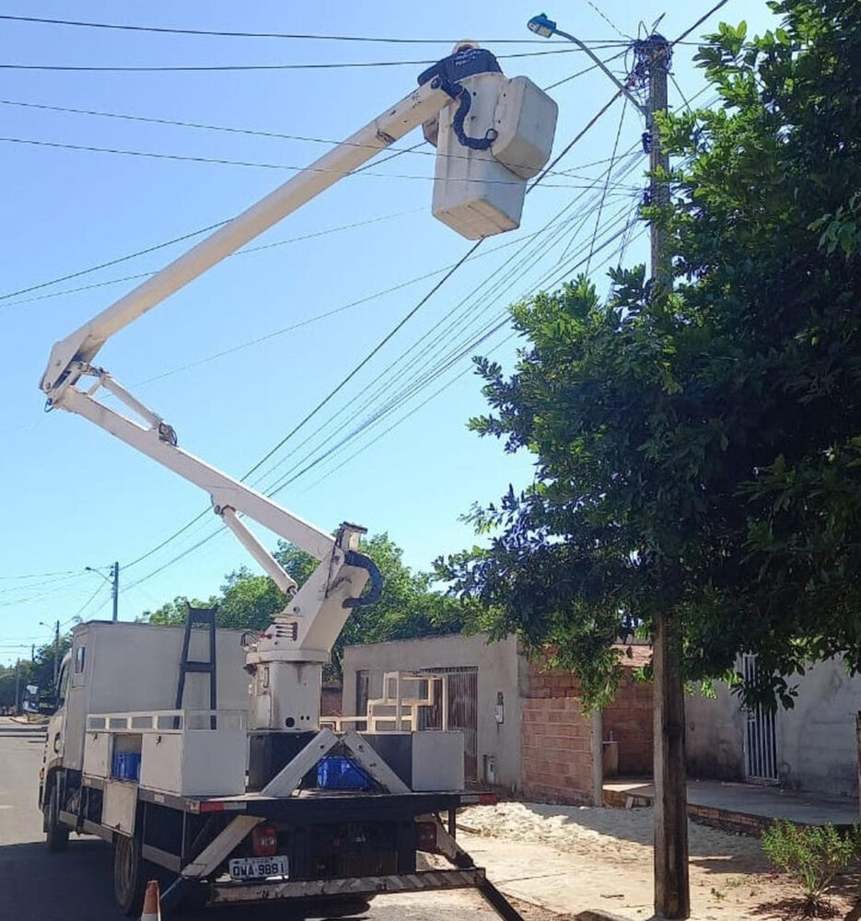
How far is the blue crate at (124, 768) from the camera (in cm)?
1079.7
